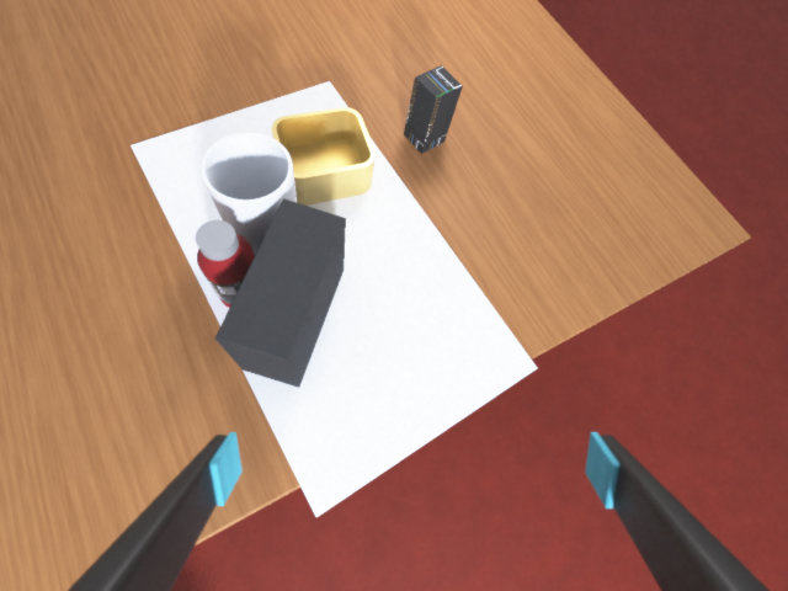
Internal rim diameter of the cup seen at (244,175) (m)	0.069 meters
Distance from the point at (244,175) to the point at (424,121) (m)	0.213 meters
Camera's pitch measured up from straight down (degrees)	24°
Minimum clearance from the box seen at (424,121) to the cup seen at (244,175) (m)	0.178 meters
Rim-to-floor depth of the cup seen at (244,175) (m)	0.098 meters
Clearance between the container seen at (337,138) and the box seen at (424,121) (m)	0.062 meters
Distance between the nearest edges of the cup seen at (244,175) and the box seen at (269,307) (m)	0.005 meters
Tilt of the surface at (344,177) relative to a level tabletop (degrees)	90°
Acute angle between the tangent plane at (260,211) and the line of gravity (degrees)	0°
